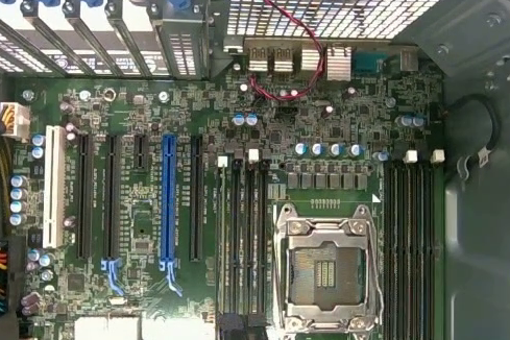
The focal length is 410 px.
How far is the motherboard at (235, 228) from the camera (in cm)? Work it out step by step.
Real size ≈ 30.9 cm
Edges: (26, 235), (442, 223)
Size in pixels = √((442 − 26)² + (235 − 223)²) = 416 px
Distance from the camera = focal length × real size ÷ size in pixels = 410 × 30.9 ÷ 416 = 30.5 cm
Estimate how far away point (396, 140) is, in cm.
31.1
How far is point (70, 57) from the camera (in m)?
0.26
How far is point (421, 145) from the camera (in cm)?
30.9
